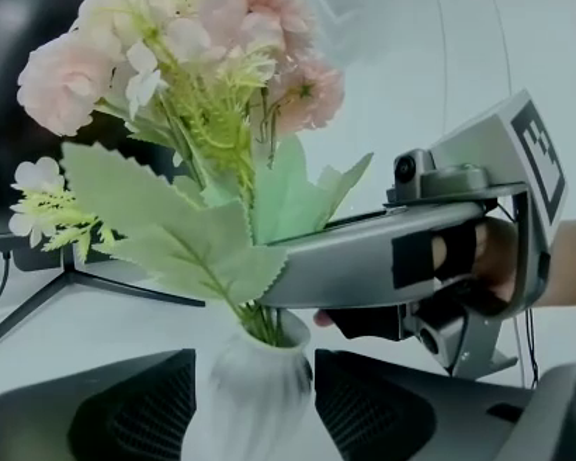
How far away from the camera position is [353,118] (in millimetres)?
947

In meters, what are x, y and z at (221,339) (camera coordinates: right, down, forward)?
(-0.080, 0.135, 0.232)

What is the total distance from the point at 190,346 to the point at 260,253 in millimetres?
208

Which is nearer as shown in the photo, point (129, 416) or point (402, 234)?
point (129, 416)

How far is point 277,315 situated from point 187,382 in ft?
0.159

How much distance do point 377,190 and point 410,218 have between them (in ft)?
3.129

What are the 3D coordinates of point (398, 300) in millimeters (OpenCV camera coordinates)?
(39, 23, 69)

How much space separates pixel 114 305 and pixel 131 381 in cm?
26.3

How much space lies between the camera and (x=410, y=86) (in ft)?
2.716

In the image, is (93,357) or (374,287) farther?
(93,357)

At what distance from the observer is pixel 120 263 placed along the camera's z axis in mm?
319

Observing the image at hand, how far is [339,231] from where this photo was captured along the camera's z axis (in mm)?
77

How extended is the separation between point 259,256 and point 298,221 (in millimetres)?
32

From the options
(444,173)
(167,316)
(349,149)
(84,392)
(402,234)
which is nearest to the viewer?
(84,392)

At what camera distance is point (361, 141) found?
3.104 feet

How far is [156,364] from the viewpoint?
0.186 feet

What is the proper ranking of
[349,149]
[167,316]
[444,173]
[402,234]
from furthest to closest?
[349,149] → [167,316] → [444,173] → [402,234]

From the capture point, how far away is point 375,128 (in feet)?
3.005

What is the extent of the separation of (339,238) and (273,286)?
0.096ft

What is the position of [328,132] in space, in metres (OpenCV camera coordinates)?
(0.194, -0.460, 0.972)

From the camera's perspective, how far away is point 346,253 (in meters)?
0.071

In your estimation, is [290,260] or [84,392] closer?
[84,392]

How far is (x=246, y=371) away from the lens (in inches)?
2.54
